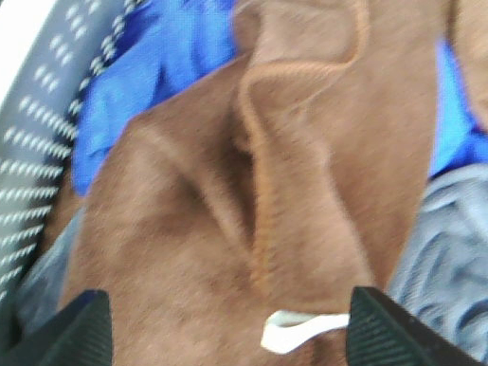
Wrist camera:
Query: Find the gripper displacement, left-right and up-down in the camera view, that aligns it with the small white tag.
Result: 2.2 centimeters right / 3.0 centimeters down
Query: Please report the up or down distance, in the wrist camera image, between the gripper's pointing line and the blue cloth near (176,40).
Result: 6.4 centimeters up
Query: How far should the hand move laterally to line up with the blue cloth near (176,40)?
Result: 2.1 centimeters left
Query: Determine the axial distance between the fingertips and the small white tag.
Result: 3.8 centimeters
